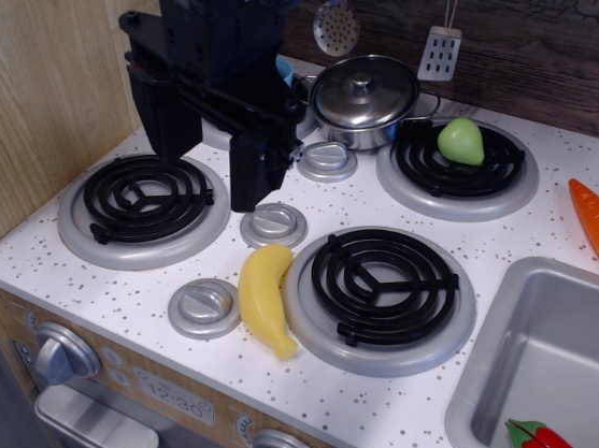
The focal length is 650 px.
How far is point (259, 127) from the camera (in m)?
0.270
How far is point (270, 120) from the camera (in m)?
0.271
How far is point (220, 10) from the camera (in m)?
0.244
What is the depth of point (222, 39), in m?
0.253
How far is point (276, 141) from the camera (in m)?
0.274
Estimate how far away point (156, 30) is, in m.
0.288
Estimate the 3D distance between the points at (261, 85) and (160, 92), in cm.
6.0
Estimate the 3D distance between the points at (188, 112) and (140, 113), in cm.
2.6
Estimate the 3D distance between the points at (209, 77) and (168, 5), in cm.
3.1
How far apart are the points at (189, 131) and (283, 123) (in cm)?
9.3
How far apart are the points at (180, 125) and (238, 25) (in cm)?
8.2
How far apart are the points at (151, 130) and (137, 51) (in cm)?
3.7
